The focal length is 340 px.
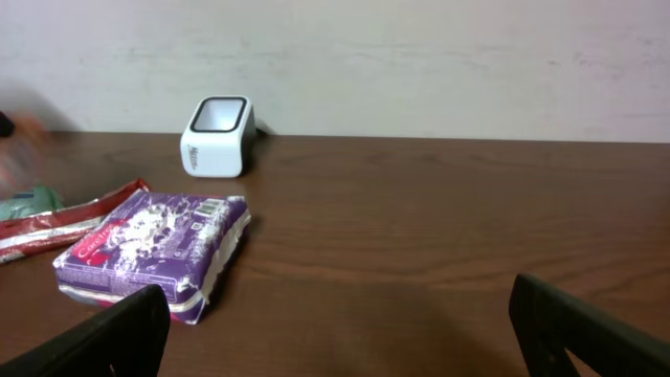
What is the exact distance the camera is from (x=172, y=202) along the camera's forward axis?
1.088 feet

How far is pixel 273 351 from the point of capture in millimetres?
259

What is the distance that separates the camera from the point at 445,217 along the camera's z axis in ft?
1.311

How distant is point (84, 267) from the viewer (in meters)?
0.266

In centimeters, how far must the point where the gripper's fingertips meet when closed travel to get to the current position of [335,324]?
20.0

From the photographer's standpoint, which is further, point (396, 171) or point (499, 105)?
point (499, 105)

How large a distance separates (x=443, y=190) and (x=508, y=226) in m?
0.095

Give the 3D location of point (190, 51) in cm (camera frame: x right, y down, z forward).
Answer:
(-23.5, -22.4, 55.9)

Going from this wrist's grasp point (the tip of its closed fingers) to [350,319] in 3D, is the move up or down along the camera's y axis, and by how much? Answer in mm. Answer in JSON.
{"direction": "down", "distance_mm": 75}

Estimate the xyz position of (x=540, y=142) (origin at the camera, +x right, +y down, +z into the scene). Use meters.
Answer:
(0.352, -0.075, 0.569)

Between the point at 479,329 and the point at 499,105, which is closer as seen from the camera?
the point at 479,329

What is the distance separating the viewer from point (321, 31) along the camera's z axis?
0.521 m

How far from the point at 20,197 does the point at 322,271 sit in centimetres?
34.9

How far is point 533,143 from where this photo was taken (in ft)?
1.855

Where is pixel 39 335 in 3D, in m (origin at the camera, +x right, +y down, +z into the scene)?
(-0.239, 0.121, 0.275)

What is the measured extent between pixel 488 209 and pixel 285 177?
10.67 inches

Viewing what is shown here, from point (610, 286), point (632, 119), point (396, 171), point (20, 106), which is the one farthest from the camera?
point (20, 106)

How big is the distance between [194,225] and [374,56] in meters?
0.382

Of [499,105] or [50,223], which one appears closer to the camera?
[50,223]

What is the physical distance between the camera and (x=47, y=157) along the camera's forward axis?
56.6cm

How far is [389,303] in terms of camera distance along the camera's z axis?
29.5cm

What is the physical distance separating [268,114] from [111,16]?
0.290 m

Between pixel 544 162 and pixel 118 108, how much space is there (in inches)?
28.96

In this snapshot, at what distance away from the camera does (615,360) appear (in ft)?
0.201

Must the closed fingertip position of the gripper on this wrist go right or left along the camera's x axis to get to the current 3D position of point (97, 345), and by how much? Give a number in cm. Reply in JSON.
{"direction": "left", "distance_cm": 4.7}

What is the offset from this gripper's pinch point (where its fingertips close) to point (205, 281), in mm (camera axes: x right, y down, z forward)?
(-102, 41, 180)

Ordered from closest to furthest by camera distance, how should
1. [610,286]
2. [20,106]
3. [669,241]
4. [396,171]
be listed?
[610,286]
[669,241]
[396,171]
[20,106]
